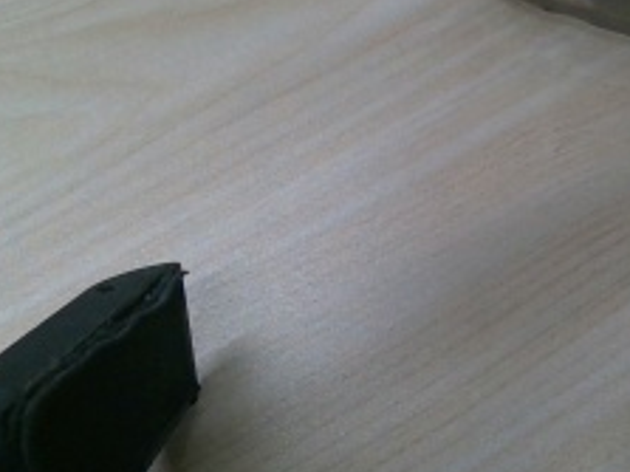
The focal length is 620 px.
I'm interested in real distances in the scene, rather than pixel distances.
How distant is point (x=360, y=269) from point (x=563, y=411)? Answer: 1.7 inches
What distance separates point (x=315, y=145) from the camera? Answer: 4.9 inches
Could you figure out which of point (x=278, y=77) and point (x=170, y=275) is farther away? Answer: point (x=278, y=77)
What's the depth to point (x=563, y=411)? Answer: 3.6 inches
Say the depth of point (x=329, y=117). Answer: 5.0 inches
